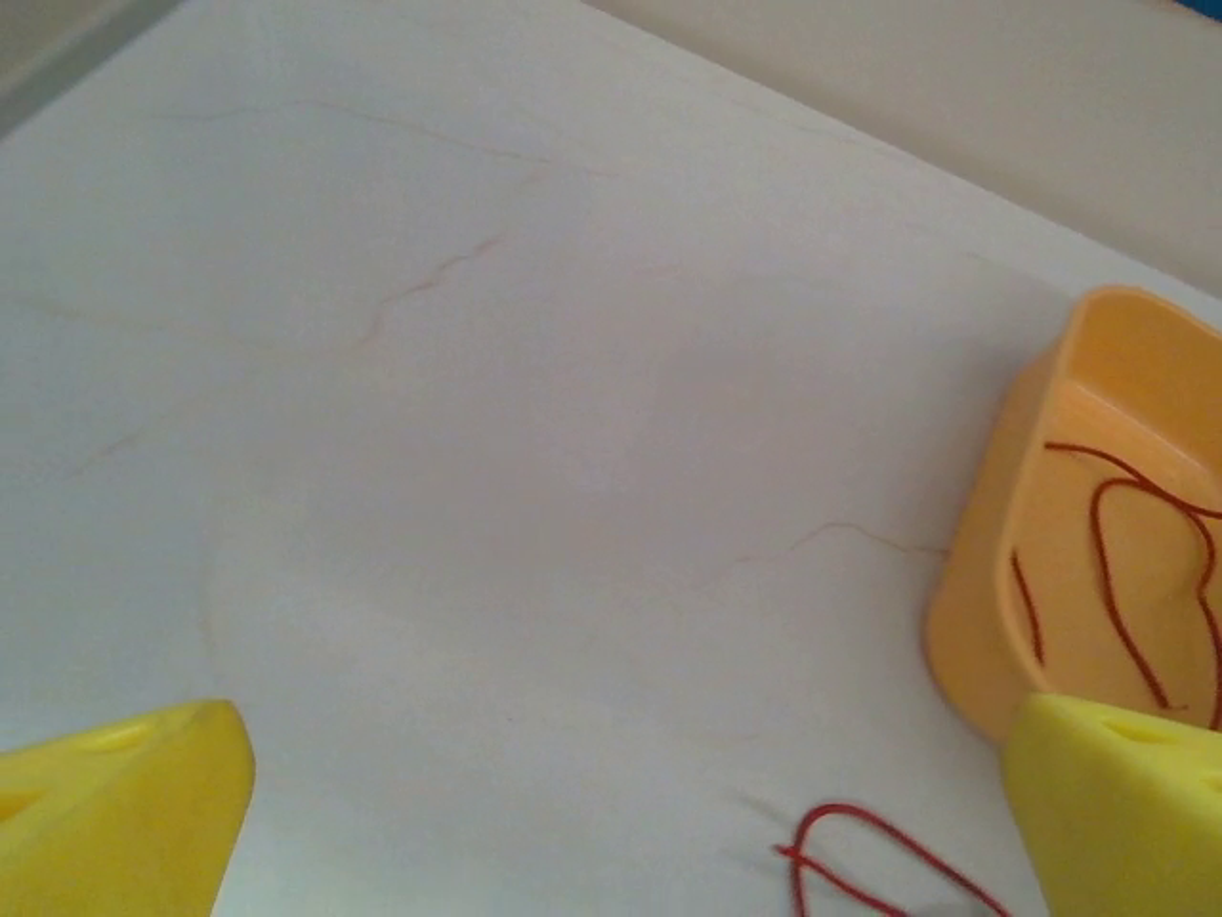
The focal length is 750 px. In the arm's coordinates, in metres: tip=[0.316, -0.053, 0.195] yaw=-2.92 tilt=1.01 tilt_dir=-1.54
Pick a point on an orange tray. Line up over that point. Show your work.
Orange tray: at (984, 575)
Where the gripper would land: (467, 836)
Gap right in the image ~ 0.174 m
Gap up in the image ~ 0.084 m
Image right, in the arm's axes = (cos(yaw), sin(yaw)) = (cos(-2.92), sin(-2.92)) = (-0.976, -0.220)
Image up, in the arm's axes = (-sin(yaw), cos(yaw)) = (0.220, -0.976)
Move = gap right * image right + gap up * image up = 0.174 * (-0.976, -0.220) + 0.084 * (0.220, -0.976) = (-0.151, -0.120) m
New position = tip + move = (0.316, -0.053) + (-0.151, -0.120) = (0.165, -0.173) m
Distance to move = sqrt((-0.151)**2 + (-0.120)**2) = 0.193 m
Lined up to begin with (within 0.02 m)? 0.193 >= 0.02, so no
